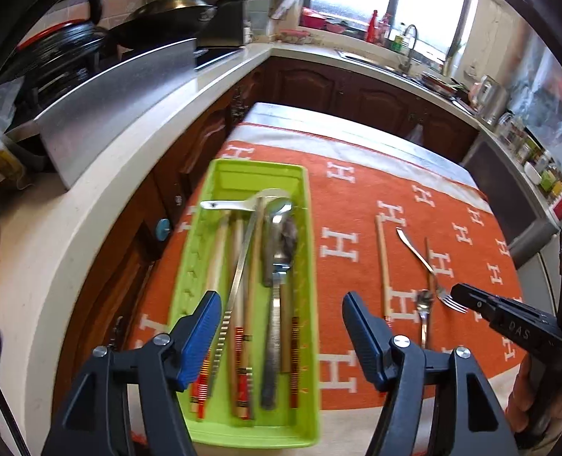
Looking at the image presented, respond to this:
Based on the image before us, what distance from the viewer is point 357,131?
1.610 feet

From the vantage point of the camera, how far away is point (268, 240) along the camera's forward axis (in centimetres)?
23.8

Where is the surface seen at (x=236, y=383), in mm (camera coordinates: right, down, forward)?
(-39, 135, 163)

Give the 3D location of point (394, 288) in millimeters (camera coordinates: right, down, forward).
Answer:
(140, 73, 247)

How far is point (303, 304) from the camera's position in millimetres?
198

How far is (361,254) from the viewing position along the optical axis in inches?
10.67

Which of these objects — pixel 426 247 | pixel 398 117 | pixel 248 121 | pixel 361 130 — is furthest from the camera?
pixel 398 117

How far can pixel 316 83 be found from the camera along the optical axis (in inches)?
32.57

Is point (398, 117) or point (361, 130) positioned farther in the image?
point (398, 117)

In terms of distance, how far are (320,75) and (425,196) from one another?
2.404 ft

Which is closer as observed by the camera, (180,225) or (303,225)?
(303,225)

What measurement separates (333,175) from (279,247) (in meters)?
0.183

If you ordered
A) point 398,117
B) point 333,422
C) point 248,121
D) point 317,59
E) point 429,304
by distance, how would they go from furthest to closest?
1. point 398,117
2. point 317,59
3. point 248,121
4. point 429,304
5. point 333,422

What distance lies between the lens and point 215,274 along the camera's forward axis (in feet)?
0.732

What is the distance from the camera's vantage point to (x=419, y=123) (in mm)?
863

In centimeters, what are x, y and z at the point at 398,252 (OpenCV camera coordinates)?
(16.1, 3.2, 28.2)

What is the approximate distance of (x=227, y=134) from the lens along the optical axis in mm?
570

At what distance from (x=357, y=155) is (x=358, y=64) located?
25.52 inches

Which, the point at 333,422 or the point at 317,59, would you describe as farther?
the point at 317,59

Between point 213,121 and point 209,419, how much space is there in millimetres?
531

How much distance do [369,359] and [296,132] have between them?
43.4 cm

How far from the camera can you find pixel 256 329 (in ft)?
0.656

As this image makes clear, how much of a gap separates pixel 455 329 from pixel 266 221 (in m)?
0.291
